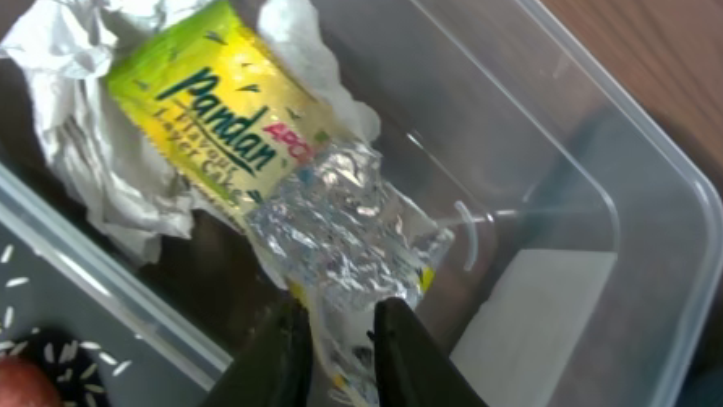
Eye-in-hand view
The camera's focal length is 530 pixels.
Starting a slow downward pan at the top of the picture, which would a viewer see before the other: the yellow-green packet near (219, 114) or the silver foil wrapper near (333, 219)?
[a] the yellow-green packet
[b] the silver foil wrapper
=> [a]
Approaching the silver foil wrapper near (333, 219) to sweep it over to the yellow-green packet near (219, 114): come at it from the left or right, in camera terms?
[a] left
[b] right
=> [b]
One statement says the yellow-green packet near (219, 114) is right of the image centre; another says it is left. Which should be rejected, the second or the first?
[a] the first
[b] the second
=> [a]
